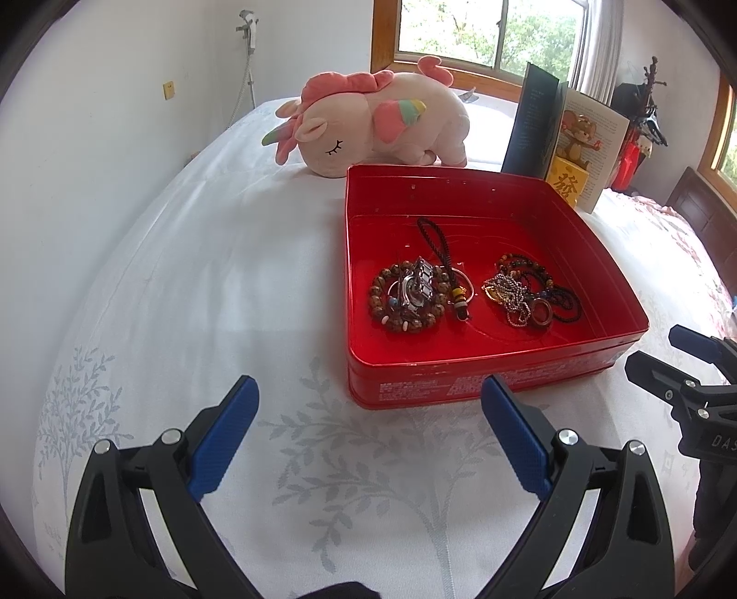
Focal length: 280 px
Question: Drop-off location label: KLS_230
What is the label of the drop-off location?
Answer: KLS_230

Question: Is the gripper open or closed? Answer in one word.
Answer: Open

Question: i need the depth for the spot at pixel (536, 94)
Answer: 25.7 cm.

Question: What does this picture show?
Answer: A gripper is in front of a red tray holding beaded bracelets and other jewellery on a white patterned cloth, with a plush unicorn and an open book behind it.

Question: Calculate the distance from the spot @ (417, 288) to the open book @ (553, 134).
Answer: 30.6 cm.

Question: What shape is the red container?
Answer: It is roughly rectangular with rounded corners.

